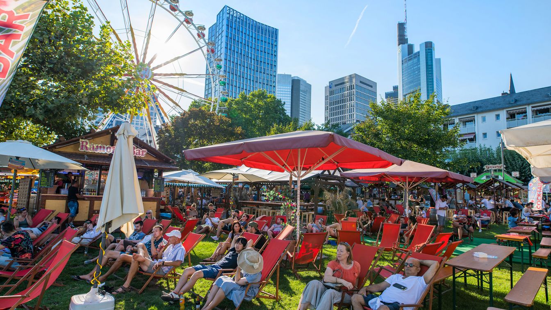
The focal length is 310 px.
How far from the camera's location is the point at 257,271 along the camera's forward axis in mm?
3928

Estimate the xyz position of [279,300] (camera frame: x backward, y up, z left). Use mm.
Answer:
(-4387, -2069, -61)

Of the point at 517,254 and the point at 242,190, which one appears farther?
the point at 242,190

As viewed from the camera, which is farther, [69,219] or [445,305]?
[69,219]

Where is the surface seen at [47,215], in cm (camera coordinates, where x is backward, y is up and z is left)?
(-820, -161, 606)

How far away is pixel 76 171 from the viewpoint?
13.1m

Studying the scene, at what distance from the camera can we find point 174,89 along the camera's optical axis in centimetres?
2167

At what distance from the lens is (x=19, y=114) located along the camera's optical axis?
8.85 meters

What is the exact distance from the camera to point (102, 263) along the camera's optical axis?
5.05 metres

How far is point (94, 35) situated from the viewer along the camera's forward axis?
1075cm

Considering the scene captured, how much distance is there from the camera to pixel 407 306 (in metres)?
3.15

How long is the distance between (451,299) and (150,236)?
195 inches

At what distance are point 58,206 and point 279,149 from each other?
34.1 ft

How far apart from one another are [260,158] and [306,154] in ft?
3.87

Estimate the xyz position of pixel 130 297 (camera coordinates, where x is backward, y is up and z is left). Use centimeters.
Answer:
(-427, -198, 200)

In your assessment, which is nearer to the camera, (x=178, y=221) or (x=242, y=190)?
(x=178, y=221)

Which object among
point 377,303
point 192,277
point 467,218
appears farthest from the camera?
point 467,218

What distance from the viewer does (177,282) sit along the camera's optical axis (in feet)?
15.4

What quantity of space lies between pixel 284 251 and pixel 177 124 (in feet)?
63.5

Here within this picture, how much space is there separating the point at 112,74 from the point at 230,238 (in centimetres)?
837

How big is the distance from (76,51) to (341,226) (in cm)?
950

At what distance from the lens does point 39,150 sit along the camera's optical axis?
7762 mm

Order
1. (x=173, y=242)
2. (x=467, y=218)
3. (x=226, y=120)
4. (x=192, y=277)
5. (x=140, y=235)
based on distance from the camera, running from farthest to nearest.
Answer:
(x=226, y=120), (x=467, y=218), (x=140, y=235), (x=173, y=242), (x=192, y=277)
